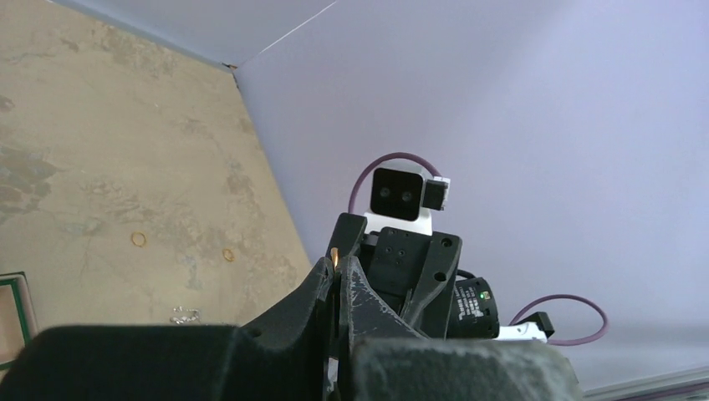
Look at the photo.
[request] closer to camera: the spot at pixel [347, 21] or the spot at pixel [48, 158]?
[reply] spot at pixel [48, 158]
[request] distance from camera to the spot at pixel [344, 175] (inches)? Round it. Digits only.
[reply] 35
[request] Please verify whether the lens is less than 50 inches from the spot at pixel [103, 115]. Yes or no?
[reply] Yes
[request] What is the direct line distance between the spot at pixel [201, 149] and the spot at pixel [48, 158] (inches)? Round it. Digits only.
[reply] 11
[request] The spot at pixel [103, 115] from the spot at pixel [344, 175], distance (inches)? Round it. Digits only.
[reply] 20
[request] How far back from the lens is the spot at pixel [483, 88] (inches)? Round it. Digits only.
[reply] 30
